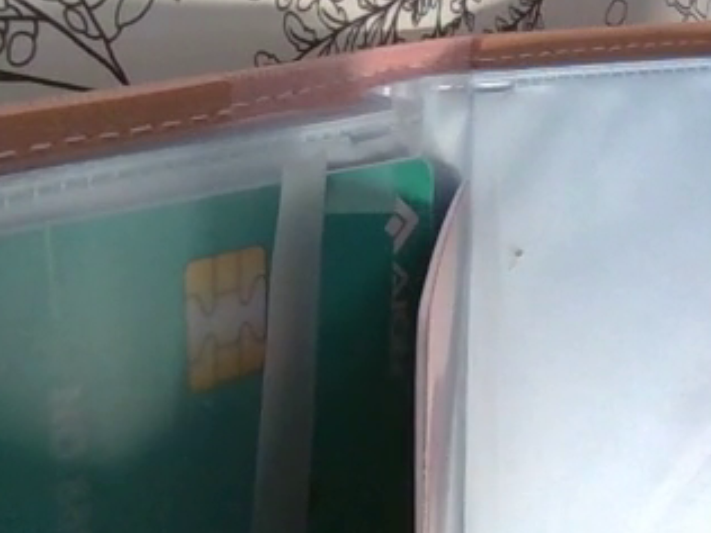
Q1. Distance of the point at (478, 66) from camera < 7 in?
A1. Yes

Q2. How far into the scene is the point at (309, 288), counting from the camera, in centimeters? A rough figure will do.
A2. Roughly 9 cm.

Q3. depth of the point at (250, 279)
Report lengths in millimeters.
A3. The depth is 83 mm.

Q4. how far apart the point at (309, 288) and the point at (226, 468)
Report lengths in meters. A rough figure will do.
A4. Somewhere around 0.02 m.

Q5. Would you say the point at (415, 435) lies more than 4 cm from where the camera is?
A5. Yes

